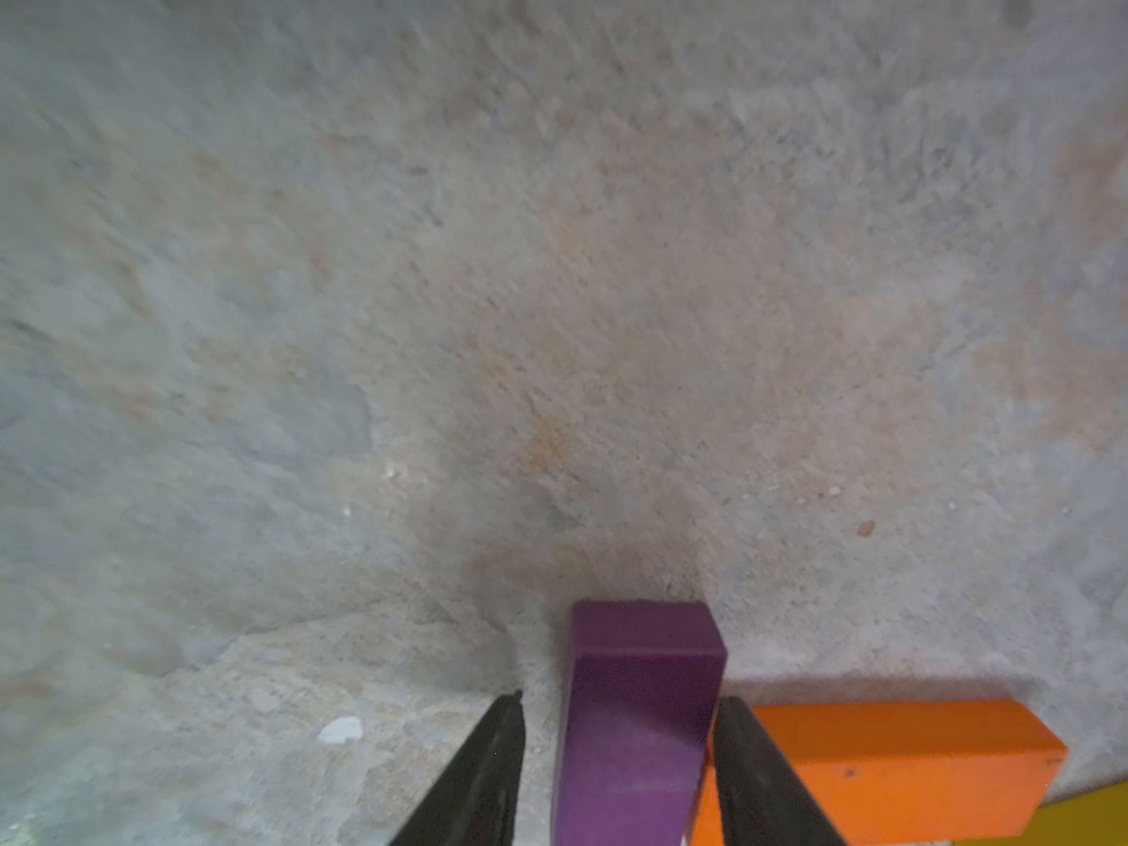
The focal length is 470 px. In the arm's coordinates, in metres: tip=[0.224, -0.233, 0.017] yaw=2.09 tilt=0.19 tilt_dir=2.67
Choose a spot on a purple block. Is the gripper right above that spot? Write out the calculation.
Purple block: pixel (636, 732)
Where the gripper would land: (621, 713)
Error right in the image ≈ 0.001 m
Error up in the image ≈ 0.006 m (as if seen from straight overhead; perspective puts the point's pixel below the landing spot)
Image right, in the arm's axes = (cos(yaw), sin(yaw)) = (cos(2.09), sin(2.09)) = (-0.496, 0.868)
Image up, in the arm's axes = (-sin(yaw), cos(yaw)) = (-0.868, -0.496)
Move = error right · image right + error up · image up = 0.001 · (-0.496, 0.868) + 0.006 · (-0.868, -0.496) = (-0.006, -0.002) m
Goal = tip + move = (0.224, -0.233) + (-0.006, -0.002) = (0.218, -0.235) m
Distance to move = √((-0.006)² + (-0.002)²) = 0.006 m
Lined up (within 0.02 m)? 0.006 < 0.02, so yes
